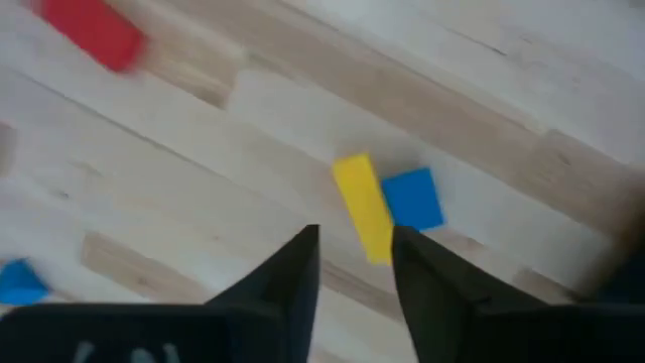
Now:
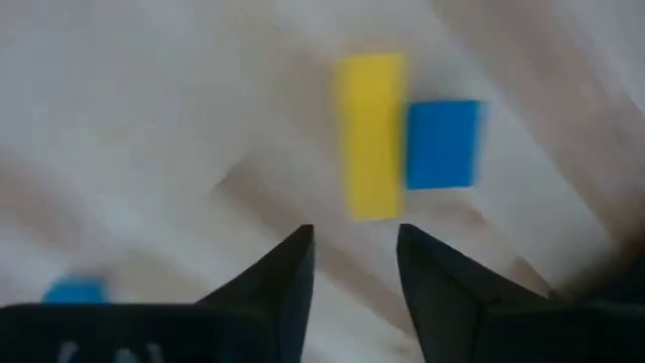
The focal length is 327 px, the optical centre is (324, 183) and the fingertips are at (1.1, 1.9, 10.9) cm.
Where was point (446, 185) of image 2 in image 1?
[429, 225]
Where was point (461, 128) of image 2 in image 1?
[423, 187]
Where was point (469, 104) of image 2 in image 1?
[424, 171]
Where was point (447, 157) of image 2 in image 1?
[420, 207]
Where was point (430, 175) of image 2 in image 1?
[412, 221]
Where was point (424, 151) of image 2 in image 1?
[402, 207]
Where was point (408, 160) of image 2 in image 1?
[393, 214]
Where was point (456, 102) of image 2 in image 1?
[414, 172]
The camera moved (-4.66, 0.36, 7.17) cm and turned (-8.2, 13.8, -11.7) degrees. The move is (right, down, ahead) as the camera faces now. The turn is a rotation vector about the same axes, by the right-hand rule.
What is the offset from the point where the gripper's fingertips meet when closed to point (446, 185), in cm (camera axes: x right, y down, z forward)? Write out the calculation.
Match in image 1: (429, 225)
Lens distortion: small
Corrected for the turn = (429, 225) rotated by (8.2, -13.8, 11.7) degrees = (341, 189)
Disparity in x = 341 − 446 = -105 px
Pixels from centre = 341 − 324 = 17 px
Depth = (focal length × move right − pixels from centre × move ahead) ÷ disparity = (327 × (-4.66) − 17 × 7.17) ÷ (-105) = (-1523.82 − 121.89) ÷ (-105) = -1645.71 ÷ (-105) = 15.7 cm
Right of the camera = (x − centre x) × depth ÷ focal length = (446 − 324) × 15.7 ÷ 327 = 5.9 cm
Down from the camera = (y − centre y) × depth ÷ focal length = (185 − 183) × 15.7 ÷ 327 = 0.1 cm
From the fingertips = (right, down, depth) − fingertips = (5.9, 0.1, 15.7) − (1.1, 1.9, 10.9) = (4.8, -1.8, 4.8) cm
Between the fingers? no
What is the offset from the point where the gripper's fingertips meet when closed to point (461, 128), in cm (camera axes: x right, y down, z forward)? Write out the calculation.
Match in image 1: (423, 187)
Lens distortion: small
Corrected for the turn = (423, 187) rotated by (8.2, -13.8, 11.7) degrees = (344, 152)
Disparity in x = 344 − 461 = -117 px
Pixels from centre = 344 − 324 = 20 px
Depth = (focal length × move right − pixels from centre × move ahead) ÷ disparity = (327 × (-4.66) − 20 × 7.17) ÷ (-117) = (-1523.82 − 143.4) ÷ (-117) = -1667.22 ÷ (-117) = 14.2 cm
Right of the camera = (x − centre x) × depth ÷ focal length = (461 − 324) × 14.2 ÷ 327 = 5.9 cm
Down from the camera = (y − centre y) × depth ÷ focal length = (128 − 183) × 14.2 ÷ 327 = -2.4 cm
From the fingertips = (right, down, depth) − fingertips = (5.9, -2.4, 14.2) − (1.1, 1.9, 10.9) = (4.8, -4.3, 3.3) cm
Between the fingers? no
